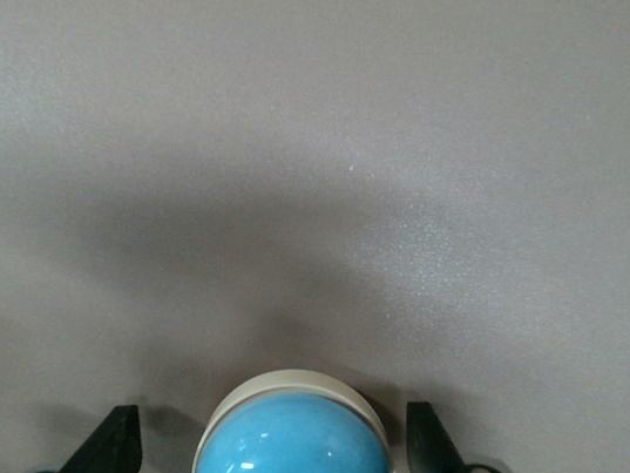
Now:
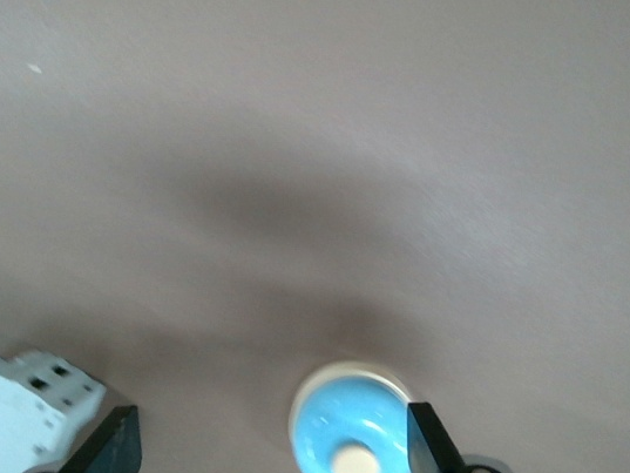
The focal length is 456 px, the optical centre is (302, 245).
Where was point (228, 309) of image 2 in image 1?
[94, 292]
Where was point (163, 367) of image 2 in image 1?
out of view
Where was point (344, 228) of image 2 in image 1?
[273, 162]
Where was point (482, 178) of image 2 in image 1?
[478, 86]
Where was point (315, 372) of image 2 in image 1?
[230, 389]
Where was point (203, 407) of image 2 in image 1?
[55, 451]
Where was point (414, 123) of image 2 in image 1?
[376, 4]
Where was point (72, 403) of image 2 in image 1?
out of view
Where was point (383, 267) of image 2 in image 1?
[332, 221]
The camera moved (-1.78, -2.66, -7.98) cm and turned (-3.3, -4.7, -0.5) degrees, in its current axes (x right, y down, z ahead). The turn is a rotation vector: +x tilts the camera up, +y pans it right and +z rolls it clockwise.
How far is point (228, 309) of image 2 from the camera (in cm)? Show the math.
Same point in image 1: (94, 292)
Lens distortion: small
With the camera's turn undone = (94, 292) rotated by (3.3, 4.7, 0.5) degrees = (138, 263)
Disparity in x = 138 - 228 = -90 px
Pixels from centre = 138 - 302 = -164 px
Depth = (focal length * move right - pixels from centre * move ahead) / disparity = (456 * (-1.78) - (-164) * (-7.98)) / (-90) = (-811.68 - 1308.72) / (-90) = -2120.4 / (-90) = 23.6 cm
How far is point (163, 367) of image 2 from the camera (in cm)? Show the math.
Same point in image 1: out of view, so can't triangulate
Depth ≈ 24.1 cm
